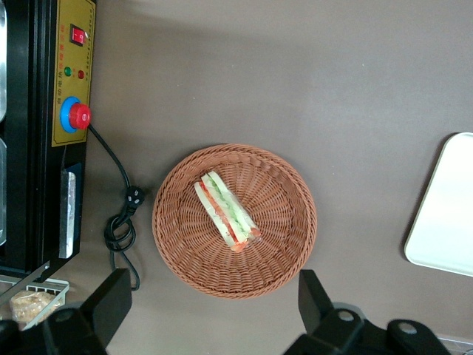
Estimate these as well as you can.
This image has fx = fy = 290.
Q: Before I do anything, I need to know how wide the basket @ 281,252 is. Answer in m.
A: 0.295 metres
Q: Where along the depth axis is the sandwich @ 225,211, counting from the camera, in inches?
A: 18.4 inches
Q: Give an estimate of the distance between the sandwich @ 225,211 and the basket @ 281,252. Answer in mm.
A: 168 millimetres
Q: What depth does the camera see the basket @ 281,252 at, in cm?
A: 56.2 centimetres
